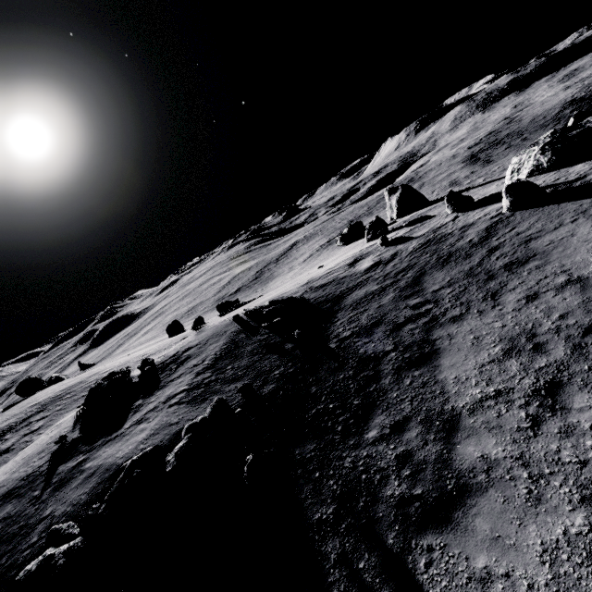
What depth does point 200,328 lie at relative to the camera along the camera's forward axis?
19969mm

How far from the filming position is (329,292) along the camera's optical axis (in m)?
16.8

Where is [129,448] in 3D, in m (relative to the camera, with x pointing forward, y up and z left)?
(10.42, -5.36, 5.88)

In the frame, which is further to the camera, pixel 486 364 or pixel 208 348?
pixel 208 348

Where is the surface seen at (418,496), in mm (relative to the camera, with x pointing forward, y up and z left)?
(5805, -3927, -2404)

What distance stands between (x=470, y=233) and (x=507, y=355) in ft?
30.5

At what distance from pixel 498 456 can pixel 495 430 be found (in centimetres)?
58

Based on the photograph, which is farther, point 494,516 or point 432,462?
point 432,462

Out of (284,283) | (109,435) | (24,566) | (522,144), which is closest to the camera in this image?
(24,566)

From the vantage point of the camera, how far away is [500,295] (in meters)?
9.69

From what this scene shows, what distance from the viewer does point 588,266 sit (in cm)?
884

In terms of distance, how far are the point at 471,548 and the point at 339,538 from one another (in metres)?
2.29

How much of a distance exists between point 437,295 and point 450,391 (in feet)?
16.2

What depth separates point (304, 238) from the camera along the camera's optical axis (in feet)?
259

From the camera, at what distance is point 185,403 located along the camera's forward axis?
11.6 meters

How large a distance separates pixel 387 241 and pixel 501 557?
1811 cm

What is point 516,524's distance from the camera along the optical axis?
4781 millimetres

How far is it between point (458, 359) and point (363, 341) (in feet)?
10.8

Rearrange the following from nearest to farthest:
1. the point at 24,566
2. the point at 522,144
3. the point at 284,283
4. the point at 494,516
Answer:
the point at 494,516 → the point at 24,566 → the point at 284,283 → the point at 522,144

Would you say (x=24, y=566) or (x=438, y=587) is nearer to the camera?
(x=438, y=587)

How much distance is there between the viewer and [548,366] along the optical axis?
6789 mm

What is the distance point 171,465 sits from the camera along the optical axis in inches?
319

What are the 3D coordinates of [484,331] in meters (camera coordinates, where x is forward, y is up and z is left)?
(8.69, -1.05, -5.52)
